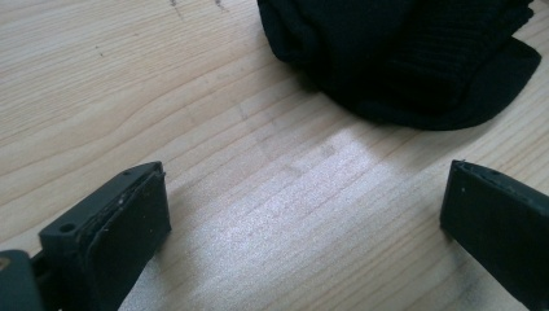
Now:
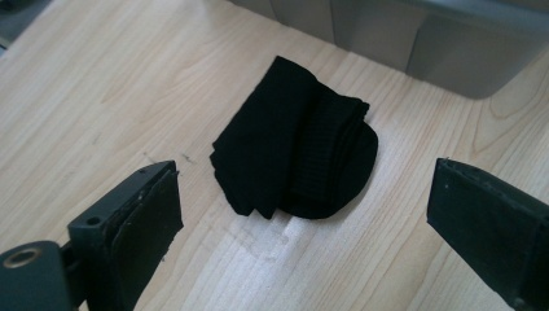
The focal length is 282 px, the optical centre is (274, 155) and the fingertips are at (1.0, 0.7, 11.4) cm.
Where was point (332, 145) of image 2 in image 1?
[483, 18]
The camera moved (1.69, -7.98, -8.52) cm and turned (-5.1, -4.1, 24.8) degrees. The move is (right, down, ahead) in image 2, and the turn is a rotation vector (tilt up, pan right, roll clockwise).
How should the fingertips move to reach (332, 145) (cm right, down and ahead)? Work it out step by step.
In image 1: (483, 18)
Lens distortion: small
With the camera's turn undone = (483, 18) rotated by (5.1, 4.1, -24.8) degrees = (437, -113)
Disparity in y = -113 - 145 = -258 px
Pixels from centre = -113 - 155 = -268 px
Depth = (focal length * move down - pixels from centre * move ahead) / disparity = (282 * (-7.98) - (-268) * (-8.52)) / (-258) = (-2250.36 - 2283.36) / (-258) = -4533.72 / (-258) = 17.6 cm
Right of the camera = (x - centre x) * depth / focal length = (332 - 274) * 17.6 / 282 = 3.6 cm
Down from the camera = (y - centre y) * depth / focal length = (145 - 155) * 17.6 / 282 = -0.6 cm
From the fingertips = (right, down, depth) - fingertips = (3.6, -0.6, 17.6) - (1.0, 0.7, 11.4) = (2.6, -1.3, 6.2) cm
Would the fingertips close on that exact spot? no
